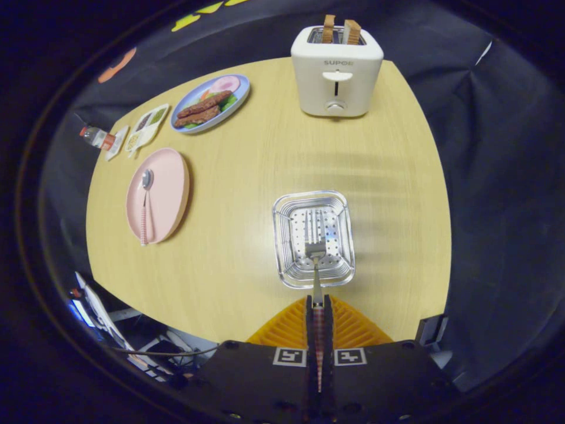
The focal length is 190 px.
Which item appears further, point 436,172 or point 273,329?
point 436,172

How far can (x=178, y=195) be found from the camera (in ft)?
1.09

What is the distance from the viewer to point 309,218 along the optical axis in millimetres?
263

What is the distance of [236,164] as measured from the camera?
32.7cm

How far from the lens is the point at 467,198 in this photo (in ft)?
1.36

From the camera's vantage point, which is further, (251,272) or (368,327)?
(251,272)

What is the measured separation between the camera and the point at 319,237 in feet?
0.84

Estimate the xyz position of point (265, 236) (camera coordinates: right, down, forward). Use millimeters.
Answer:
(-28, 44, 301)

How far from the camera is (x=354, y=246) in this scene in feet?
0.86

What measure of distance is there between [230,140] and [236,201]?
142 mm

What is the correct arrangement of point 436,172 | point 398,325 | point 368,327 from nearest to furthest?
point 368,327, point 398,325, point 436,172

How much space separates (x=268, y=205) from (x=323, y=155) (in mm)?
131

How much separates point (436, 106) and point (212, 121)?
81.6cm

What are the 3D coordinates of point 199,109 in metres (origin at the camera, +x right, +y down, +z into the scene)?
(-0.197, -0.248, 0.320)

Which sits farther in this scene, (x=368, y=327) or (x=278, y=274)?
(x=278, y=274)

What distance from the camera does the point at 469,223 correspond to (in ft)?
1.23

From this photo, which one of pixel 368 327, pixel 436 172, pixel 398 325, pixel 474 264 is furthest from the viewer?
pixel 474 264

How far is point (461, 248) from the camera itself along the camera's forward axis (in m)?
0.35

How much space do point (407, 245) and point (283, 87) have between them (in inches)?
17.59

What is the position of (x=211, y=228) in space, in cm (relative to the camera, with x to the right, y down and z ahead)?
(-12.7, 3.2, 31.8)

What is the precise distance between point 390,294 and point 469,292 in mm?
275

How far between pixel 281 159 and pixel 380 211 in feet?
0.62

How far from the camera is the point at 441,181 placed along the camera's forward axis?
0.805 feet
